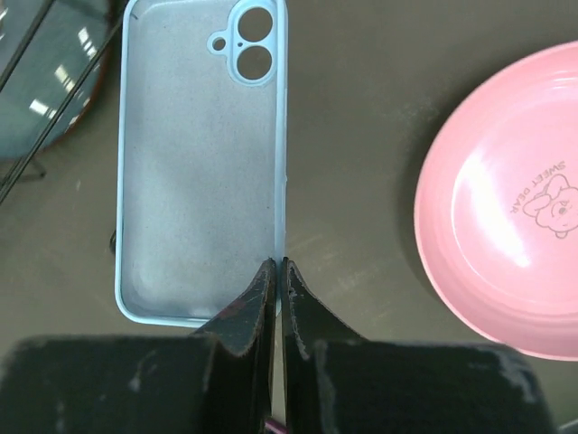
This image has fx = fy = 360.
### Is the point at x=96, y=150 less than 100mm away from where the picture was taken? Yes or no?
no

### What's the depth of the point at x=245, y=213 in this frame? Tell me briefly.
Around 162mm.

### Estimate how far from the lens the point at x=530, y=185 is. Tell me briefly.
I'd say 239mm.

### What depth would a depth sensor at the camera report for the point at x=24, y=198? Tell me briefly.
The camera is 314mm from the point at x=24, y=198.

### Find the distance between the point at x=366, y=87 and the point at x=530, y=185. Tell me briefly.
The distance is about 131mm.

